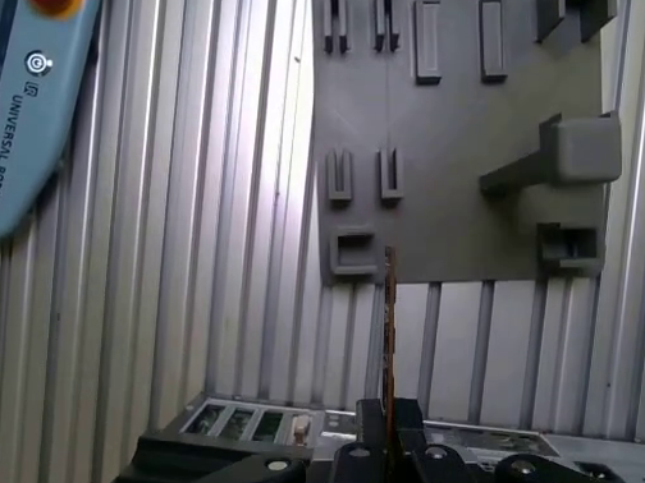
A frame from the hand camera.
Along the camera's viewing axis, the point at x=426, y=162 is 14.2 in out.
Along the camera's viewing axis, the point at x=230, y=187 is 14.8 in out.
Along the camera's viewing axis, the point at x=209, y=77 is 14.8 in out.
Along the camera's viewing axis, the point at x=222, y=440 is 9.7 in out.
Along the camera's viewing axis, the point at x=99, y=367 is 14.9 in out.
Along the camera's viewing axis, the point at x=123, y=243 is 14.8 in out.
